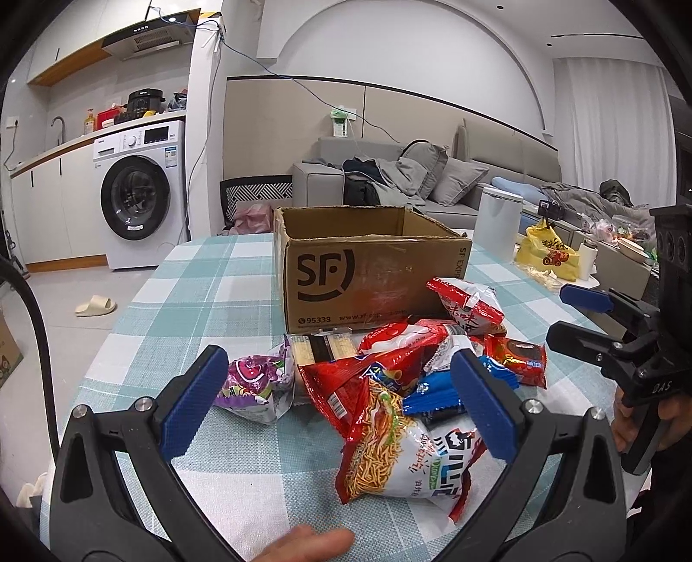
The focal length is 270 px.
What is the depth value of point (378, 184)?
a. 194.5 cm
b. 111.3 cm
a
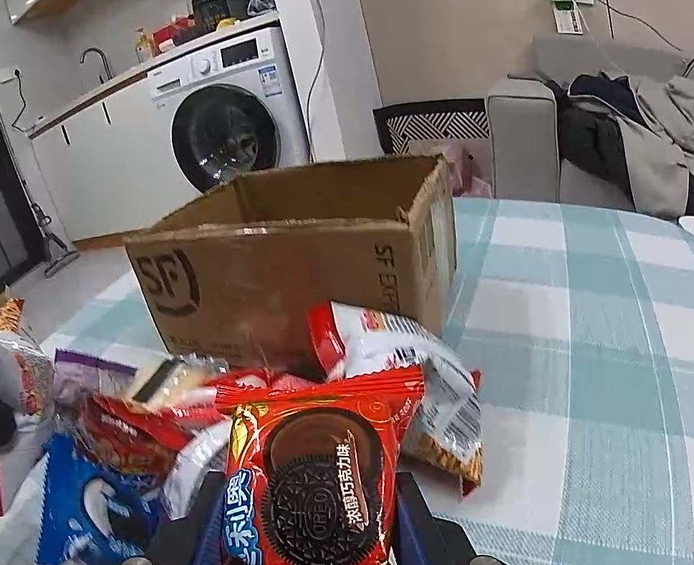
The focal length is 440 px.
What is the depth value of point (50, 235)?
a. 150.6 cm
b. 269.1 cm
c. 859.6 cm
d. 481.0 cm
b
